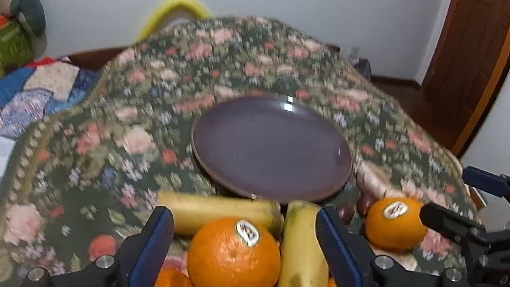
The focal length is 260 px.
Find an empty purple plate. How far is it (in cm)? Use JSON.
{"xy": [273, 149], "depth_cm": 31.2}
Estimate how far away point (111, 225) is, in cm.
19.2
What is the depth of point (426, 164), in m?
0.337
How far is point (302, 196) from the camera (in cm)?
24.5
